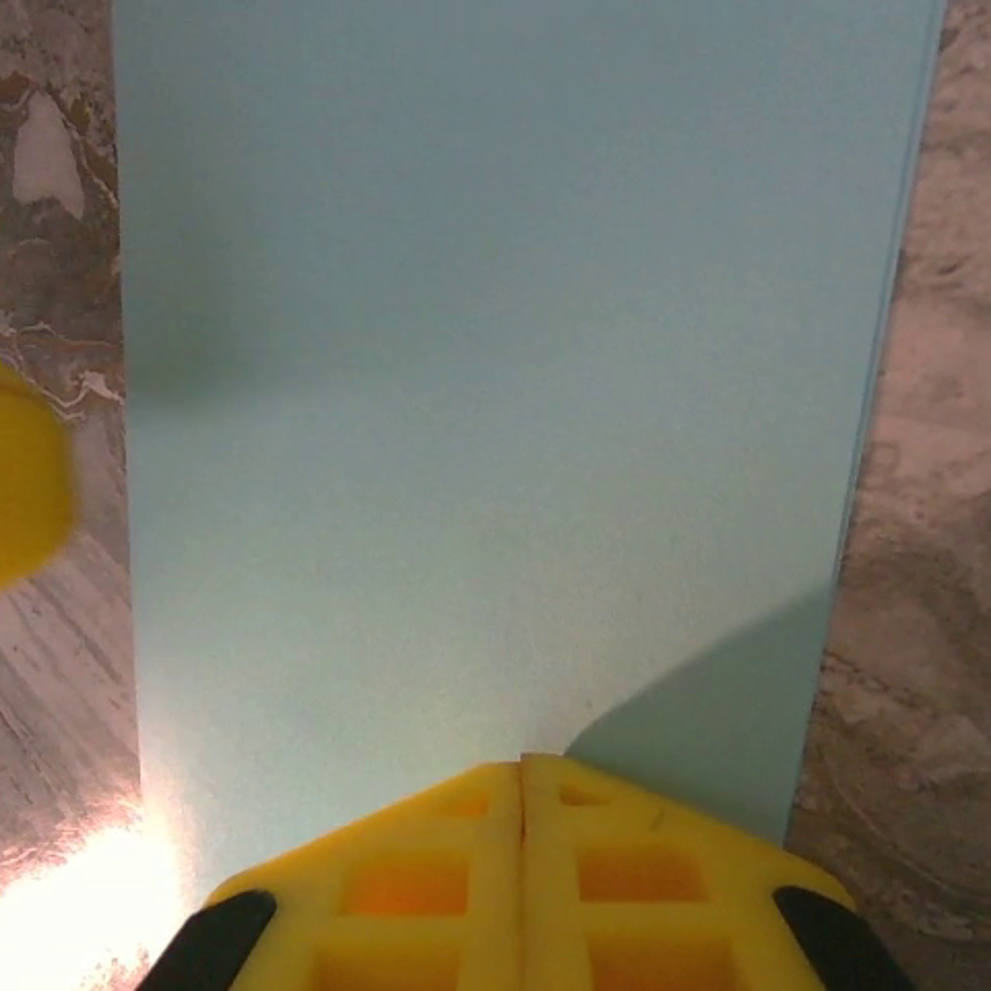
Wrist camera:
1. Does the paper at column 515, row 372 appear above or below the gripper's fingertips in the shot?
Above.
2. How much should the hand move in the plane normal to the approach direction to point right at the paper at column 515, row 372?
Left: 0.1 centimetres; up: 4.7 centimetres.
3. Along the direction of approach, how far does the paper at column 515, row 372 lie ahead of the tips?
Roughly 1.5 centimetres.
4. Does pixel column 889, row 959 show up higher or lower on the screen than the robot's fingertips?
Lower.
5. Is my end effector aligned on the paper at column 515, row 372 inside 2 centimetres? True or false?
False.
